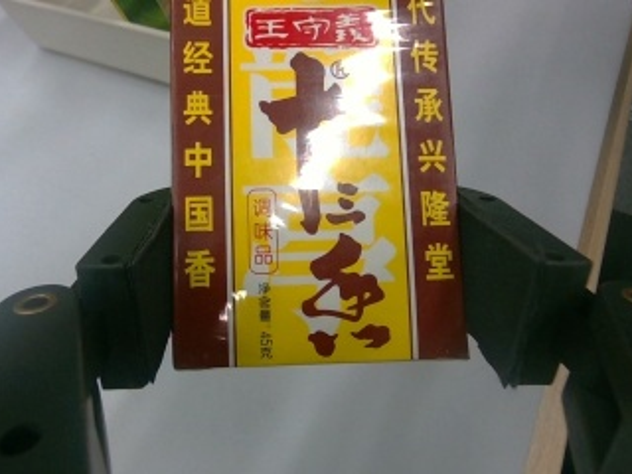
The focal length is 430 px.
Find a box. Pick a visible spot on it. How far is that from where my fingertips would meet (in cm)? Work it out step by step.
Where the fingertips would meet: pixel (303, 218), depth: about 10.8 cm
Box: pixel (316, 257), depth: about 7.8 cm
Ahead = object depth - fingertip depth = 7.8 - 10.8 = -3.0 cm
Right of the fingertips: about 0.1 cm
Down from the fingertips: about 0.8 cm
Total distance = sqrt(ahead^2 + right^2 + down^2) = sqrt((-3.0)^2 + 0.1^2 + 0.8^2) = 3.1 cm
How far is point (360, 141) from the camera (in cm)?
8.1
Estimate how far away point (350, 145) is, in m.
0.080
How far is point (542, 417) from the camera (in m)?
0.158
